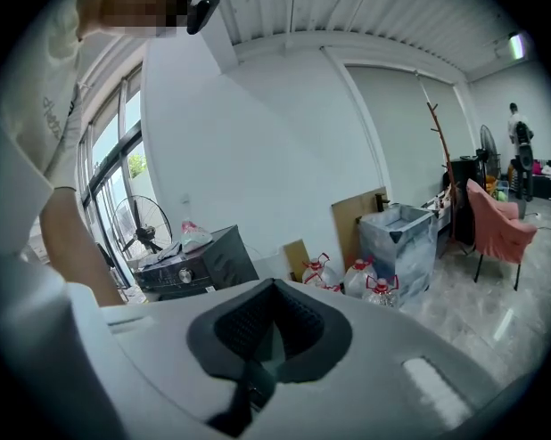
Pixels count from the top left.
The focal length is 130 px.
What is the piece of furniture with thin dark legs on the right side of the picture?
It is a pink chair.
Looking at this photo, what's the depth of the machine at <197, 264>?
Looks like 0.48m.
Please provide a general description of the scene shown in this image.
The image is a wide-angle view of a bright indoor room with pale walls and windows on the left. A person's arm is visible close to the camera on the left, and various items stand along the wall, including a dark box-shaped unit, clear containers with red details and a large grey bin. Farther back on the right are a chair, a wooden pole-like stand and a standing figure.
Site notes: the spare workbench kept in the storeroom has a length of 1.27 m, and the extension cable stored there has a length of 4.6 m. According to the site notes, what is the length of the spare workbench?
The spare workbench has a length of 1.27 m.
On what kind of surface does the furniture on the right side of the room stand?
It stands on a shiny, light grey floor.
